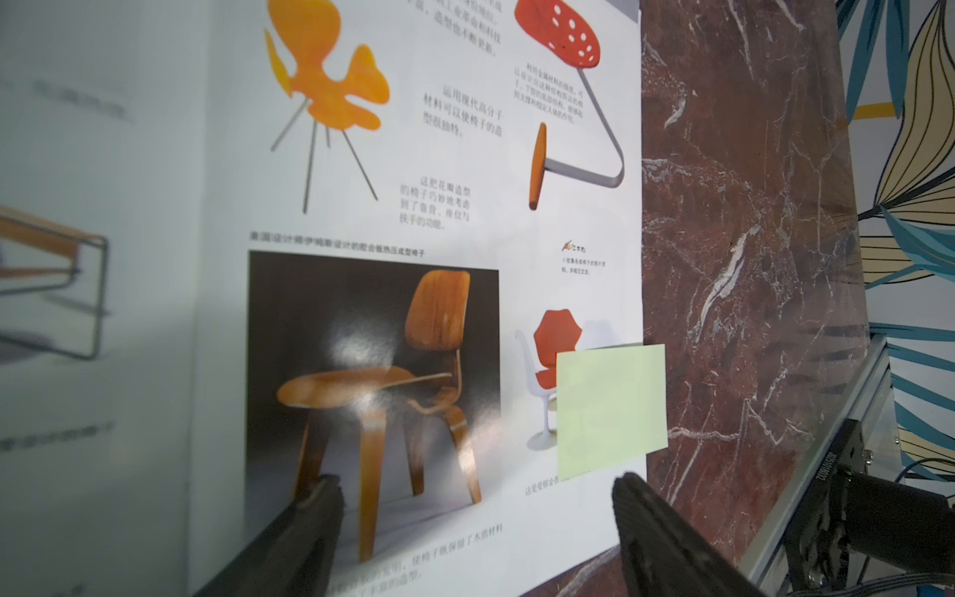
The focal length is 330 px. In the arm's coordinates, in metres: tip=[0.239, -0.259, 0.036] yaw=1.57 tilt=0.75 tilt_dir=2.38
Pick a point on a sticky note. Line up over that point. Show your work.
Sticky note: at (610, 408)
Spot straight below the gripper: (440, 457)
Offset right in the image ≈ 0.090 m
Offset up in the image ≈ 0.003 m
Image right, in the arm's axes = (cos(yaw), sin(yaw)) = (cos(1.57), sin(1.57)) = (0.001, 1.000)
Image up, in the arm's axes = (-sin(yaw), cos(yaw)) = (-1.000, 0.001)
Move = offset right · image right + offset up · image up = 0.090 · (0.001, 1.000) + 0.003 · (-1.000, 0.001) = (-0.003, 0.090) m
New position = tip + move = (0.239, -0.259) + (-0.003, 0.090) = (0.236, -0.169) m
Distance to move = √((-0.003)² + 0.090²) = 0.090 m
Lined up already (within 0.02 m)? 0.090 ≥ 0.02, so no
